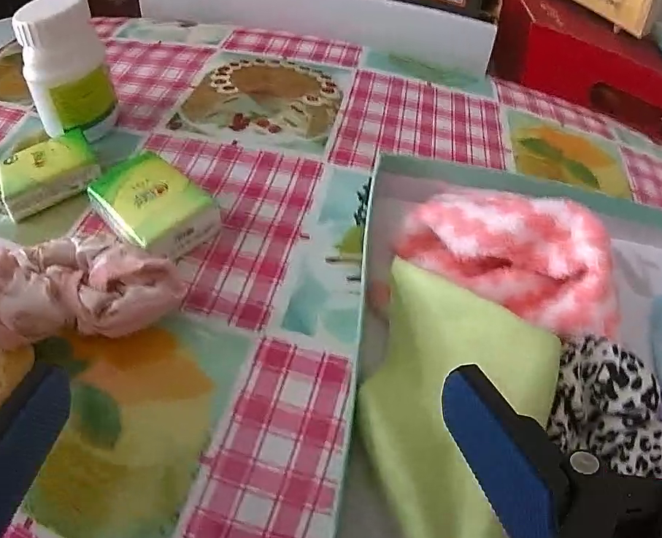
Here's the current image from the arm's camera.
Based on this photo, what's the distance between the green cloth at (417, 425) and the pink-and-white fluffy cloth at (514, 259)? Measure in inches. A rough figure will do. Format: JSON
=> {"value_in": 3}
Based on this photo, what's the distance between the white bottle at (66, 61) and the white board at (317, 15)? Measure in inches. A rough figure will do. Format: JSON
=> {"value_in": 11}
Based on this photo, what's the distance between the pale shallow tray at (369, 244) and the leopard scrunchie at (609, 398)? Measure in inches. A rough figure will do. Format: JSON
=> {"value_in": 5}
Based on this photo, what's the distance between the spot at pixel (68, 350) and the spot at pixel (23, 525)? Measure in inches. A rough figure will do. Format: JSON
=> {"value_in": 3}
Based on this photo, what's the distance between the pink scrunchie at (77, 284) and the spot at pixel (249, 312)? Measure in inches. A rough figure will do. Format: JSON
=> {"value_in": 3}
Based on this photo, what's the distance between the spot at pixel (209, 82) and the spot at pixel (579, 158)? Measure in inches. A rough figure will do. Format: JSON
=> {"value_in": 12}
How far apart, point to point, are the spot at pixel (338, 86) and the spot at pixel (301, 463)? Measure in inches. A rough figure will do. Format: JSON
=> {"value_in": 11}
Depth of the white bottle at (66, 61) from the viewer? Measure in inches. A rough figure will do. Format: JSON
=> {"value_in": 8}
